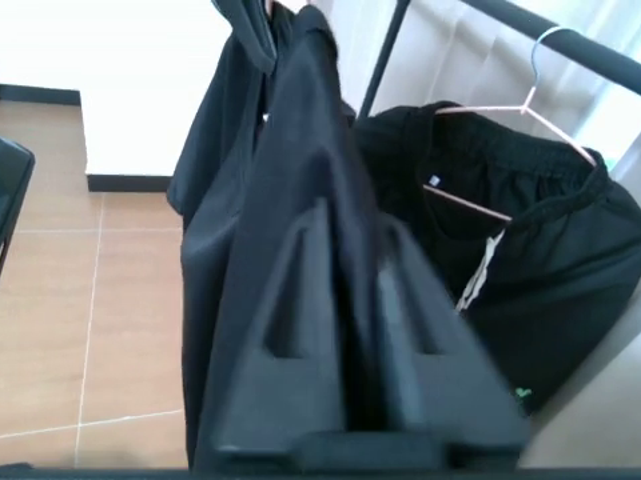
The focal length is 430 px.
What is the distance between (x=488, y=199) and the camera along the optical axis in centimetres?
55.3

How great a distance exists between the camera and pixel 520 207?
1.759 ft

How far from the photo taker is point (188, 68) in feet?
5.682

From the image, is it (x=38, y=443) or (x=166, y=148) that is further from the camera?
(x=166, y=148)

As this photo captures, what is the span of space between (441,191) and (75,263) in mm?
1459

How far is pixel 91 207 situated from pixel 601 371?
6.002ft

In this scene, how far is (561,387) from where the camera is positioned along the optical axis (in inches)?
25.41

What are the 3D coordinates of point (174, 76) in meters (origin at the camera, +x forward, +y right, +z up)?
(1.737, -0.596, 0.667)

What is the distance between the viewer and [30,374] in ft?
3.978

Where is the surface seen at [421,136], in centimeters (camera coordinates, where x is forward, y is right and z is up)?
(50.6, 11.8, 12.2)

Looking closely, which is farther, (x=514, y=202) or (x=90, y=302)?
(x=90, y=302)

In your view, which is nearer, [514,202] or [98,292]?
[514,202]

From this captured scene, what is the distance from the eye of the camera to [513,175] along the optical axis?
53.2 cm

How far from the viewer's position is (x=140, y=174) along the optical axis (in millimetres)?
1936

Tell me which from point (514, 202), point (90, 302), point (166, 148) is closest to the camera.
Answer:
point (514, 202)

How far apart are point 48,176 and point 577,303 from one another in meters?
2.032

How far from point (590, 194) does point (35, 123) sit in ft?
8.017

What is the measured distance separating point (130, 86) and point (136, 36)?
19.6 centimetres

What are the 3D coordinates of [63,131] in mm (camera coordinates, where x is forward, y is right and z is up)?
(2134, -1299, 550)

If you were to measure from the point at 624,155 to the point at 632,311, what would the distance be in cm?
19.7

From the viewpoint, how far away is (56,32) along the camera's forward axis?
2.007m

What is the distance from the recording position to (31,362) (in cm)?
124.0

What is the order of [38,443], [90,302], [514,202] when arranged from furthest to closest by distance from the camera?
[90,302] → [38,443] → [514,202]
